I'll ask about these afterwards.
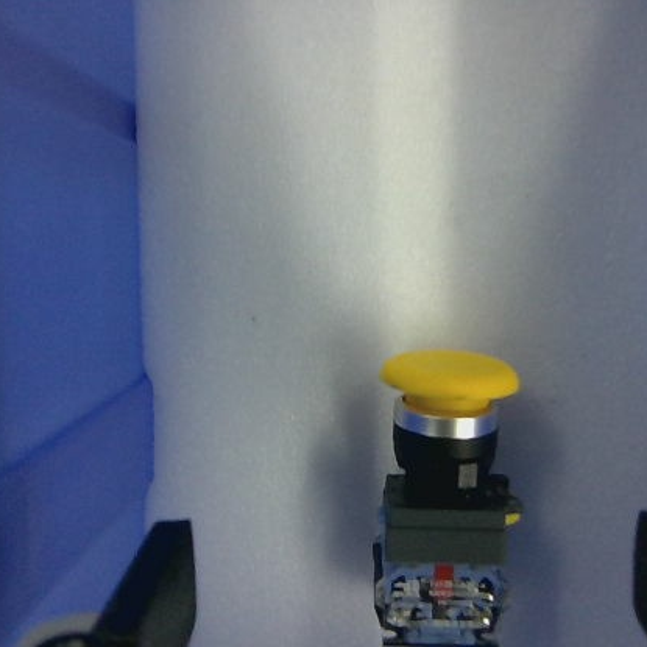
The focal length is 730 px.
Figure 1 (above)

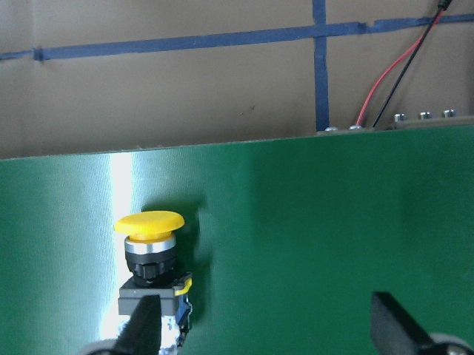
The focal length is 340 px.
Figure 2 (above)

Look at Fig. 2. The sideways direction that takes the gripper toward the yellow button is left.
